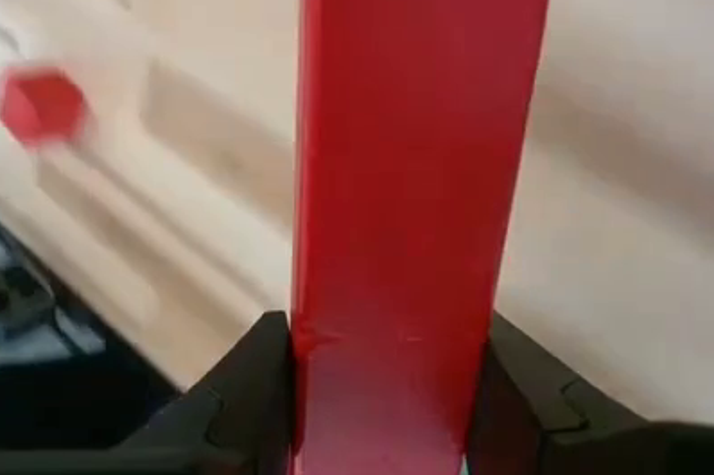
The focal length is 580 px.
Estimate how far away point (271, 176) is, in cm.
26.2
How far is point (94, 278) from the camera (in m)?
0.377
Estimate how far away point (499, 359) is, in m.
0.082
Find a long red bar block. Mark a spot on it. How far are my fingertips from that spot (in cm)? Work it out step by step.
Where the fingertips would meet: at (360, 339), depth ≈ 10.9 cm
Long red bar block: at (409, 199), depth ≈ 7.6 cm
Ahead = object depth − fingertip depth = 7.6 − 10.9 = -3.3 cm
Right of the fingertips ≈ 0.3 cm
Down from the fingertips ≈ -2.4 cm
Distance = √(ahead² + right² + down²) = √((-3.3)² + 0.3² + (-2.4)²) = 4.1 cm
